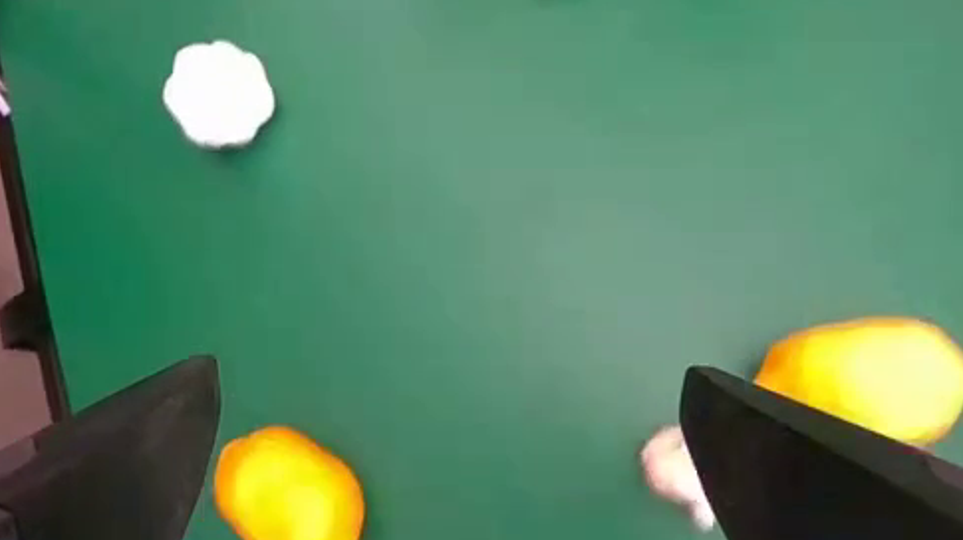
- Suppose a haze effect is added that grows stronger toward the bottom of the picture; which of the small garlic bulb at (670,473) or the white bulb at (221,102) looks hazier?
a: the white bulb
b: the small garlic bulb
- b
- Scanning the gripper left-to-right across the camera view, does it line up with the small garlic bulb at (670,473) after or before crossing where it is now?
a: after
b: before
- a
- If the robot collected items in top-down order as shown in the photo, which of the white bulb at (221,102) or the small garlic bulb at (670,473) would be collected earlier?
a: the small garlic bulb
b: the white bulb
- b
- If the arm picks up the small garlic bulb at (670,473) and sets it down on the white bulb at (221,102), is its sideways motion in the image leftward?
a: no
b: yes
- b
- Is the white bulb at (221,102) closer to the image's right edge than to its left edge?
a: no
b: yes
- a
